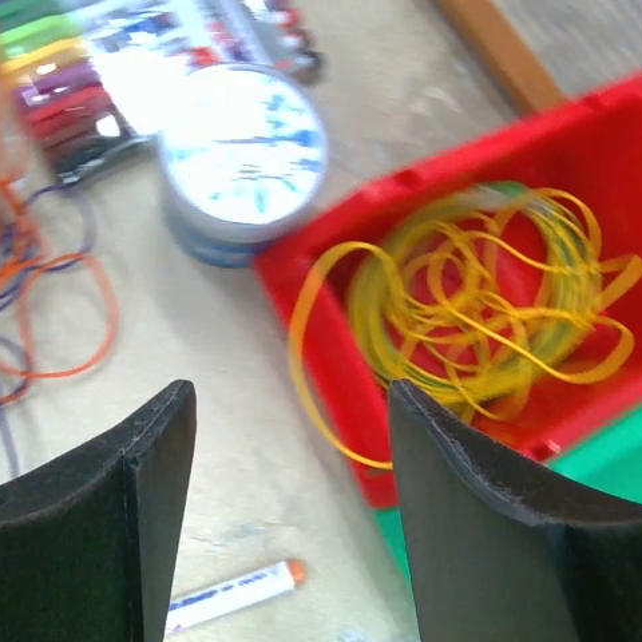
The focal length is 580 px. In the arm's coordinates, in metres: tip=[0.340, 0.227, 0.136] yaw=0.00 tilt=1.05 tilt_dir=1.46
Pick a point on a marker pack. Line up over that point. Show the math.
Marker pack: at (91, 56)
Spot straight below the gripper: (240, 399)
Error right in the image ≈ -0.071 m
Error up in the image ≈ 0.153 m
Image right, in the arm's axes = (cos(yaw), sin(yaw)) = (cos(0.00), sin(0.00)) = (1.000, 0.000)
Image up, in the arm's axes = (-sin(yaw), cos(yaw)) = (0.000, 1.000)
Move = error right * image right + error up * image up = -0.071 * (1.000, 0.000) + 0.153 * (0.000, 1.000) = (-0.071, 0.153) m
Goal = tip + move = (0.340, 0.227) + (-0.071, 0.153) = (0.269, 0.380) m
Length of the move = sqrt((-0.071)^2 + 0.153^2) = 0.169 m
Lined up before the move (within 0.02 m)? 0.169 >= 0.02, so no
